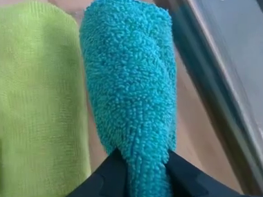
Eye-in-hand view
The distance from the gripper fingertips to the teal roll at (131, 94) is what?
A) 3 centimetres
B) 6 centimetres
A
